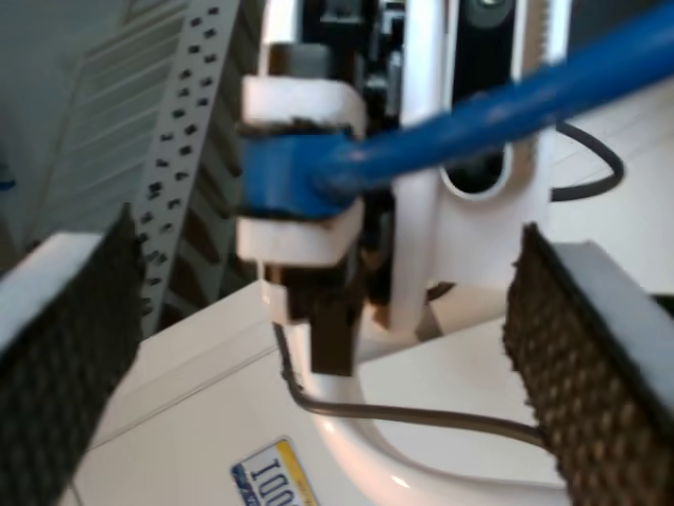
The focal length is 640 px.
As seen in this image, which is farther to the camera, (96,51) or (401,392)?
(96,51)

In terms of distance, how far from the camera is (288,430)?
4.628 ft

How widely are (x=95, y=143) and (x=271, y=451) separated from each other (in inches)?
88.15

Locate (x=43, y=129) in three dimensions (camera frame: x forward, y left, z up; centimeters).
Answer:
(316.0, 147.1, 59.4)

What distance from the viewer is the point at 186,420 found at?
56.03 inches

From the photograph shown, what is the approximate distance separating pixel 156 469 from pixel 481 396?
722mm

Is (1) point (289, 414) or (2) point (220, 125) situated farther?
(2) point (220, 125)

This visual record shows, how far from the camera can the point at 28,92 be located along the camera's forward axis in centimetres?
318.9

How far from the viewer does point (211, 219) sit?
135.44 inches

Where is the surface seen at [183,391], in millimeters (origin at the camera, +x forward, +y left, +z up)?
(1432, 357, -313)

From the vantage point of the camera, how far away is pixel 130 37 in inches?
127.37

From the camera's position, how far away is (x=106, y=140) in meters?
3.14

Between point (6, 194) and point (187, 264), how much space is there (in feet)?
3.01

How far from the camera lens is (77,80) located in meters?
3.19

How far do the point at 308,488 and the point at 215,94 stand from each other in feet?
7.54

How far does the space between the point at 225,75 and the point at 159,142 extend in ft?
1.61

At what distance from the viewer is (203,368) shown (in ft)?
4.72

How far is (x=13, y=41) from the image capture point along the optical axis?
10.514 feet

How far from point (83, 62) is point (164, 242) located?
1002 millimetres

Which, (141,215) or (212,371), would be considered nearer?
(212,371)

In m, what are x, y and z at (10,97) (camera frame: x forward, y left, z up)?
(3.186, 1.650, 0.755)
